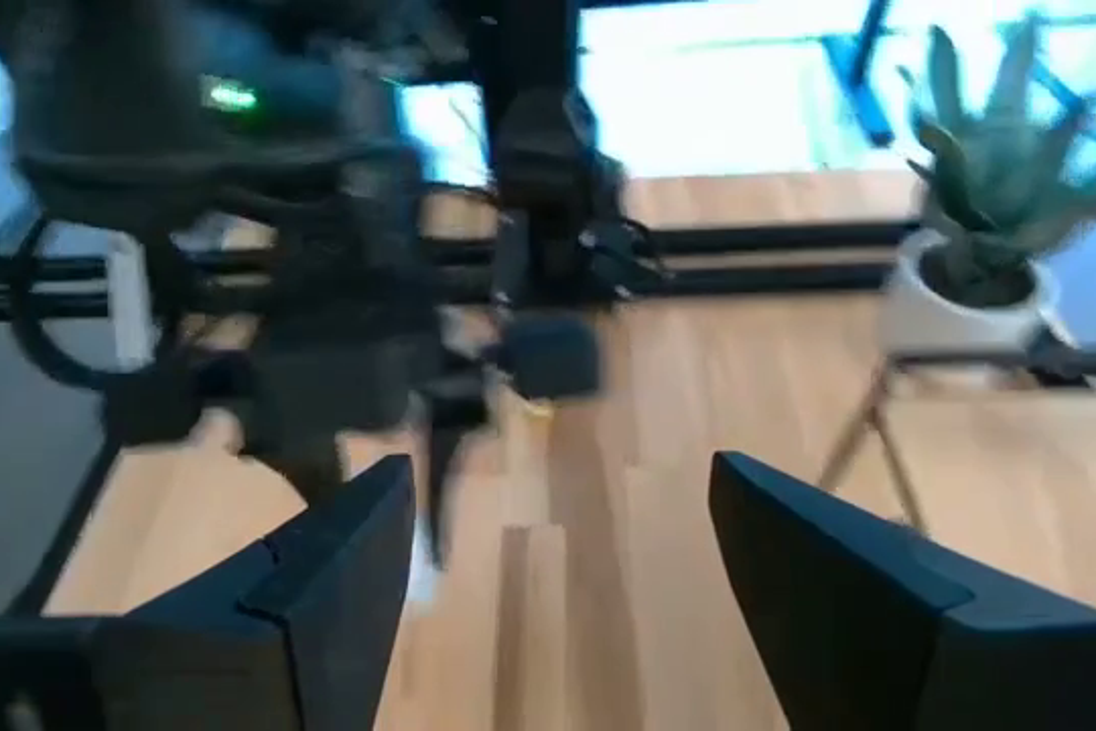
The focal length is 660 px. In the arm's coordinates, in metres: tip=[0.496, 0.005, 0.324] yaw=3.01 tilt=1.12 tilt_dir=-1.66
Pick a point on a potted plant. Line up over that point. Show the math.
Potted plant: at (1009, 206)
Where the gripper would land: below the image
Offset right in the image ≈ 0.289 m
Offset up in the image ≈ 0.294 m
Image right, in the arm's axes = (cos(yaw), sin(yaw)) = (cos(3.01), sin(3.01)) = (-0.991, 0.131)
Image up, in the arm's axes = (-sin(yaw), cos(yaw)) = (-0.131, -0.991)
Move = offset right * image right + offset up * image up = 0.289 * (-0.991, 0.131) + 0.294 * (-0.131, -0.991) = (-0.325, -0.253) m
New position = tip + move = (0.496, 0.005) + (-0.325, -0.253) = (0.171, -0.248) m
Length of the move = sqrt((-0.325)^2 + (-0.253)^2) = 0.412 m
Lined up before the move (within 0.02 m)? 0.412 >= 0.02, so no
